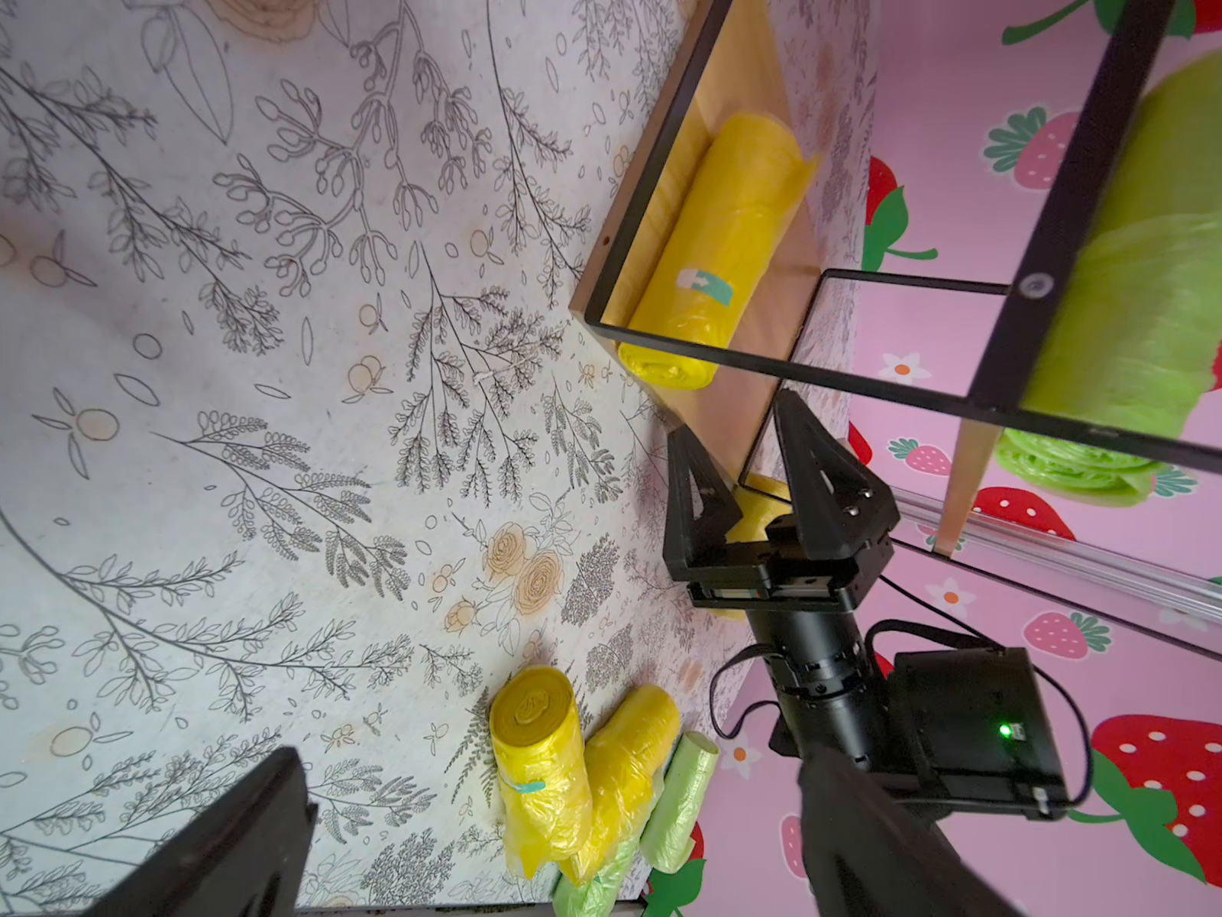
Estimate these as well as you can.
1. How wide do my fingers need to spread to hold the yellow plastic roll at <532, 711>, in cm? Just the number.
5.1
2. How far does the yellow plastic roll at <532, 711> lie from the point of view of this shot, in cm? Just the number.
28.4
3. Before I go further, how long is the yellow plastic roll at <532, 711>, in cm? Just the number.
11.8
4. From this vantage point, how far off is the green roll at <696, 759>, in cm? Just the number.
58.1
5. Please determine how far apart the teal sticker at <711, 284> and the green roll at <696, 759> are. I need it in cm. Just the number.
51.5
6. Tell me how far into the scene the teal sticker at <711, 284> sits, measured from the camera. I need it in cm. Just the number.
25.1
